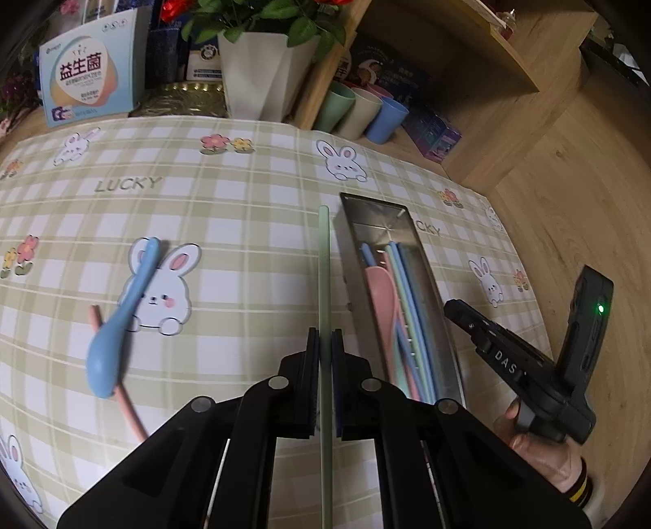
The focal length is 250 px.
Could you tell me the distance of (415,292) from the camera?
27.7 centimetres

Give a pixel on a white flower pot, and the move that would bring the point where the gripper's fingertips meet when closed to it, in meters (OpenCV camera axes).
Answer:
(260,77), offset (-0.097, -0.332, 0.161)

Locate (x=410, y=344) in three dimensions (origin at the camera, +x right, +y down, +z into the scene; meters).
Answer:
(0.093, 0.079, 0.248)

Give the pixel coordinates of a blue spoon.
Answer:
[121, 317]

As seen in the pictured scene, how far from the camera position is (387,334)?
21.6 cm

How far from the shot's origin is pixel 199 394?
0.158 meters

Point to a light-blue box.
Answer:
[93,68]

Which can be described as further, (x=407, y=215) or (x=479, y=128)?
(x=479, y=128)

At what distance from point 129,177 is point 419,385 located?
41.0 centimetres

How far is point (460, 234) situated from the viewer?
0.406 metres

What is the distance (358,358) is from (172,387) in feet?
0.498

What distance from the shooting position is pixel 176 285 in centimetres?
19.3

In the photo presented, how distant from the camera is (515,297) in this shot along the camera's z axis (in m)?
0.393

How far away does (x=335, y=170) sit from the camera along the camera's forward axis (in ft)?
1.172

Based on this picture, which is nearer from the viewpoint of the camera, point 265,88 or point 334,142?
point 265,88

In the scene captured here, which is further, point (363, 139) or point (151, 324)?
point (363, 139)

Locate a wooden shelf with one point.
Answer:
[468, 37]

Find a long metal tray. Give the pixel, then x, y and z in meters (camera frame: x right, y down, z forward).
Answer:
[439,339], at (0.120, 0.072, 0.234)

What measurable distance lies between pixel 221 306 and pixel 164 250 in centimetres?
8.0

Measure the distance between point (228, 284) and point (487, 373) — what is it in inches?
13.38

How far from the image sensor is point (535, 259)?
1.477 feet

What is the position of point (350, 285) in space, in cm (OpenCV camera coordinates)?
(2.7, 1.5, 24.7)

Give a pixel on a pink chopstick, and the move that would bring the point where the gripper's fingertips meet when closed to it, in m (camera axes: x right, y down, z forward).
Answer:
[132,415], offset (-0.148, 0.077, -0.004)
